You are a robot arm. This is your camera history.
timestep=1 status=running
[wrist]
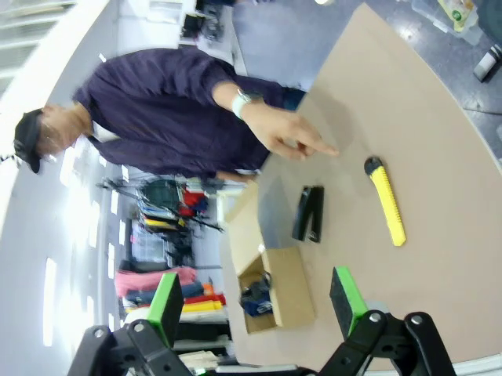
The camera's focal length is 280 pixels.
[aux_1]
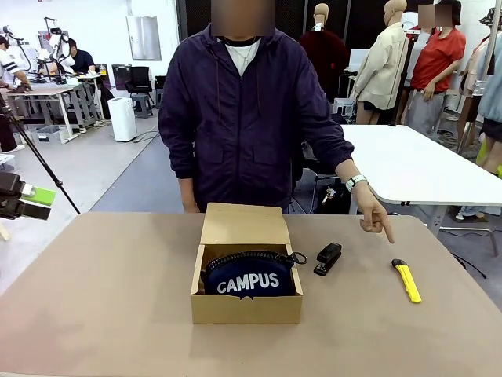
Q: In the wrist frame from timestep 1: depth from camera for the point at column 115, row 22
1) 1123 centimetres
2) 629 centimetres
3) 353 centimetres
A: 3) 353 centimetres
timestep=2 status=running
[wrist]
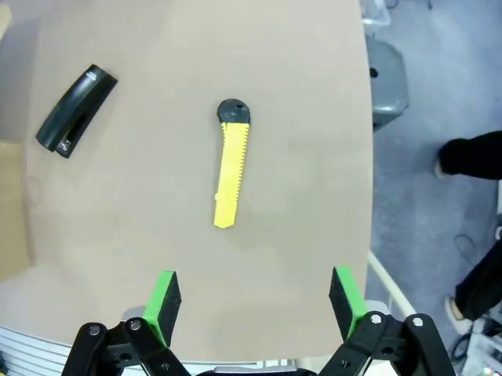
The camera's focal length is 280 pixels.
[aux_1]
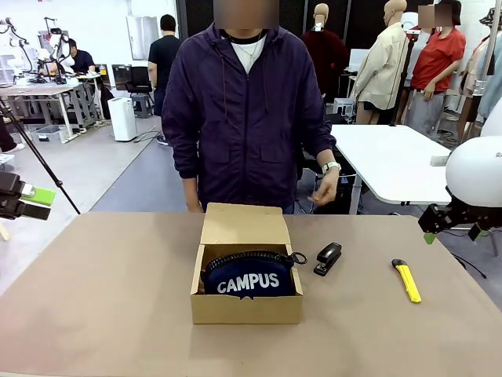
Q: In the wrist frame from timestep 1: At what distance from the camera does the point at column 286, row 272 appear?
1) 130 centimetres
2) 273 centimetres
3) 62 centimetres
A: 3) 62 centimetres
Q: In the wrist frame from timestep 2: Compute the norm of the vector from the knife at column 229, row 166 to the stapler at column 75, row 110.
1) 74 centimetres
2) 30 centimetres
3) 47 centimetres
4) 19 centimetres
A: 4) 19 centimetres
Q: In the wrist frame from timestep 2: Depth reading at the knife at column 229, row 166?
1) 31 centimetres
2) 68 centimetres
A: 1) 31 centimetres
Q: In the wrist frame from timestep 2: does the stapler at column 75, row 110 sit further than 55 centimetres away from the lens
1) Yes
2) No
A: 2) No
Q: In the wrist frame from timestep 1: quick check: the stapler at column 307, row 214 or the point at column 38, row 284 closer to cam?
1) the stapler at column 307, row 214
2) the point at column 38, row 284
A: 1) the stapler at column 307, row 214
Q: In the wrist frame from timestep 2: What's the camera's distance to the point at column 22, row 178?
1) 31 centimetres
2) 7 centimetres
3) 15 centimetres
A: 1) 31 centimetres
